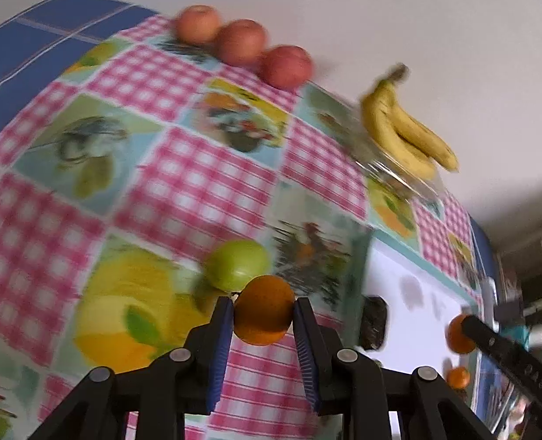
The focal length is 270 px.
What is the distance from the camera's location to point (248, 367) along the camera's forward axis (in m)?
0.187

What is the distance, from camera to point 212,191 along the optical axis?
0.240 meters

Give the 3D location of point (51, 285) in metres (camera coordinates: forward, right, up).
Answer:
(0.142, -0.157, -0.045)

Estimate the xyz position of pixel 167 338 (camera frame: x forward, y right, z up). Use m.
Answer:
(0.169, -0.074, -0.085)

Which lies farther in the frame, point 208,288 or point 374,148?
point 374,148

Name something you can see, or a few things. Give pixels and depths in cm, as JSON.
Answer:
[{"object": "checked tablecloth", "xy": [185, 188], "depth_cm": 22.9}, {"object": "green fruit", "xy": [237, 265], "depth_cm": 18.5}]

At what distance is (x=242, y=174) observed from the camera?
10.33 inches

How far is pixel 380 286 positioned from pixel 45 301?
32.2 centimetres

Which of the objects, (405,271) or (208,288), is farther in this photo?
(405,271)

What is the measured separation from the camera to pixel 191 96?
276mm

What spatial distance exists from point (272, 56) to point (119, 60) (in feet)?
0.675

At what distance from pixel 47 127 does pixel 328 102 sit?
40.8 centimetres

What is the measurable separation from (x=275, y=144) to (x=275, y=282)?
0.212 meters

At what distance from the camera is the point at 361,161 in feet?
1.168

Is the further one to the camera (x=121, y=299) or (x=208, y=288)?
(x=208, y=288)

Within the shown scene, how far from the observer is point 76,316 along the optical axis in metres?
0.143

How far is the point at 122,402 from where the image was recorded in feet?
0.185

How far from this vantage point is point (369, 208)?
32.8cm
